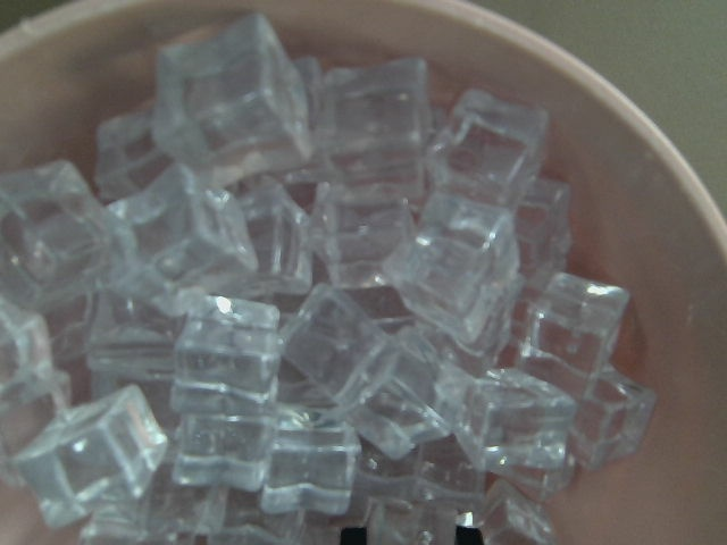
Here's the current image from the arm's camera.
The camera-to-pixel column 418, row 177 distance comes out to 118 mm.
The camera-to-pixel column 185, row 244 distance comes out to 112 mm.
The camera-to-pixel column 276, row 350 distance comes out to 130 mm.
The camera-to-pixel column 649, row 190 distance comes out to 110 mm.
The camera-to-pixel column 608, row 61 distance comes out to 194 mm.
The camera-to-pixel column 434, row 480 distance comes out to 150 mm.
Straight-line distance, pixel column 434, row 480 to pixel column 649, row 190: 95 mm.
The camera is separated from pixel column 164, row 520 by 141 mm.
